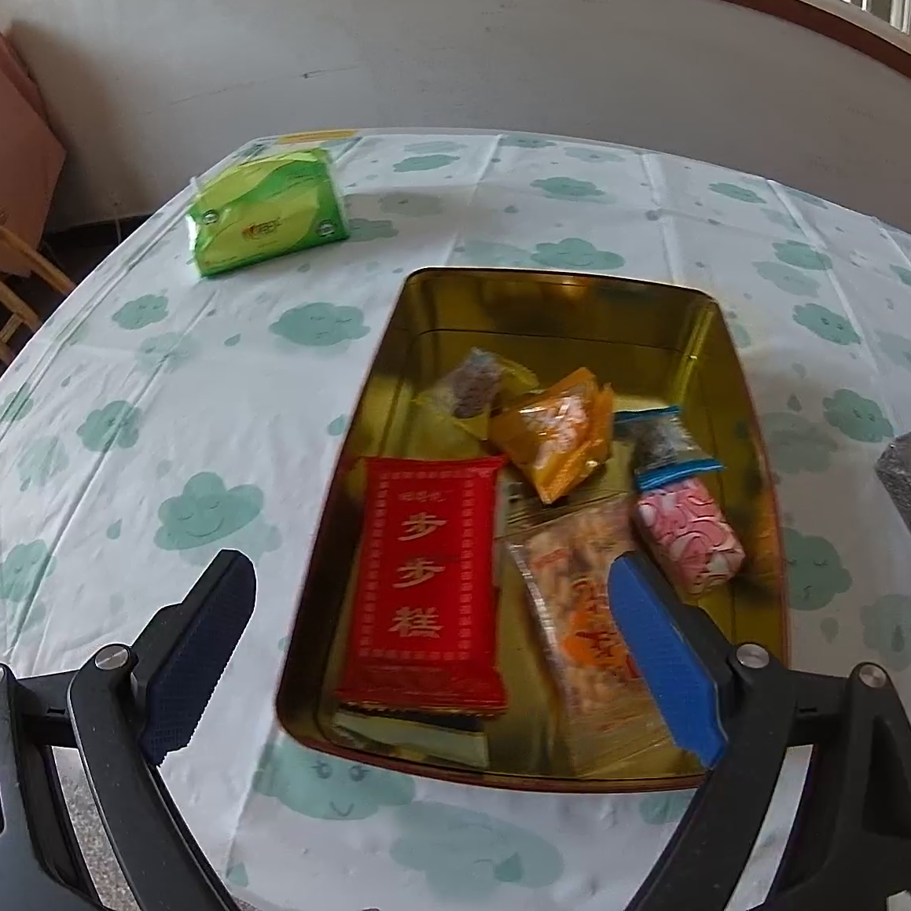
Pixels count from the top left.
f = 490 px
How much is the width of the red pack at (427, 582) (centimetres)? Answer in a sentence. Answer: The real-world width of the red pack at (427, 582) is close to 5.4 centimetres.
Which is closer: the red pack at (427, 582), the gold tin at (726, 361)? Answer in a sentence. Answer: In the depth comparison of the red pack at (427, 582) and the gold tin at (726, 361), the closer one is the red pack.
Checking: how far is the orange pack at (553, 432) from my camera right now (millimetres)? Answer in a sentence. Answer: The distance from the camera to the orange pack at (553, 432) is 211 millimetres.
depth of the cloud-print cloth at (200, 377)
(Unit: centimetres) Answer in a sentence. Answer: The cloud-print cloth at (200, 377) has a depth from the camera of 29.9 centimetres.
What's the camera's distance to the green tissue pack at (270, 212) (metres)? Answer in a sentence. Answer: The estimated depth of the green tissue pack at (270, 212) from the camera is 0.346 metres.
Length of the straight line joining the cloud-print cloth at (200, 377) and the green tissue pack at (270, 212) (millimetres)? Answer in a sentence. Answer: The cloud-print cloth at (200, 377) and the green tissue pack at (270, 212) are 148 millimetres apart.
